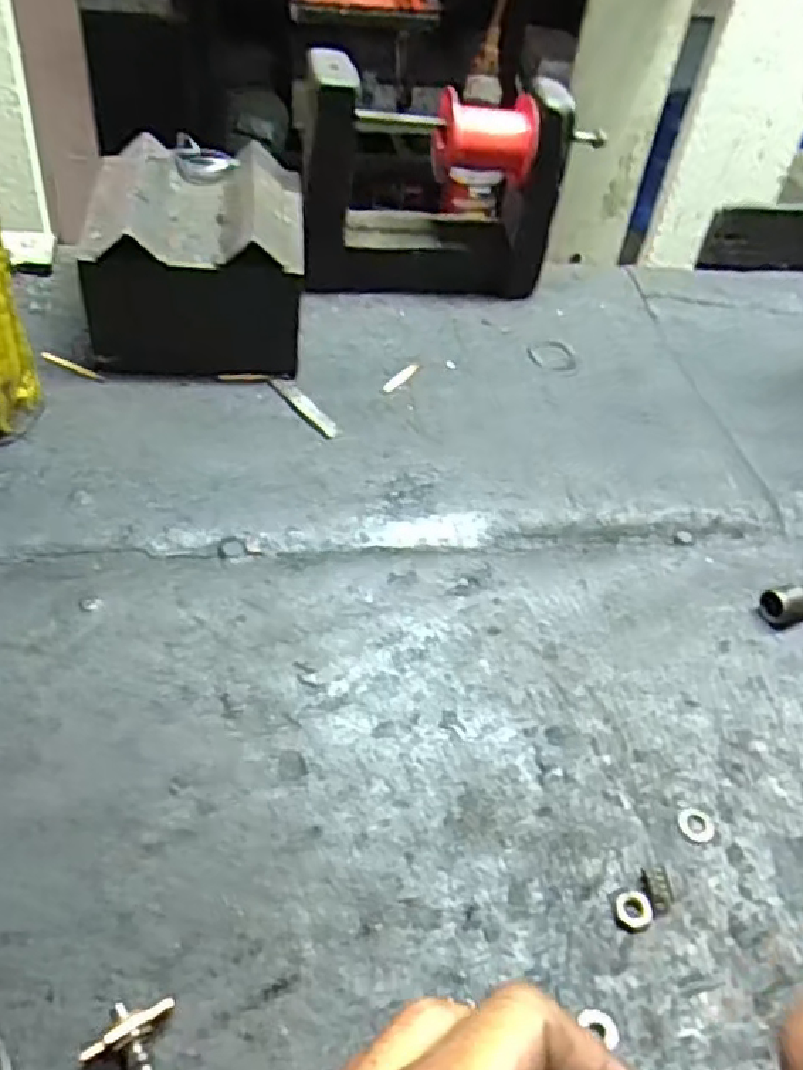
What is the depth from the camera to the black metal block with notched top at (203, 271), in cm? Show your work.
Edge pixels: (146, 133), (146, 375)
Actual span parallel to the image plane ≈ 14.5 cm
Span in the image = 375 − 133 = 242 px
Focal length ≈ 860 px
Distance = focal length × actual span ÷ span in the image = 860 × 14.5 ÷ 242 = 51.5 cm
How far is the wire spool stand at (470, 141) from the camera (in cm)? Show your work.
Edge pixels: (303, 141), (604, 141)
Actual span parallel to the image plane ≈ 19.6 cm
Span in the image = 604 − 303 = 301 px
Distance = focal length × actual span ÷ span in the image = 860 × 19.6 ÷ 301 = 56.0 cm
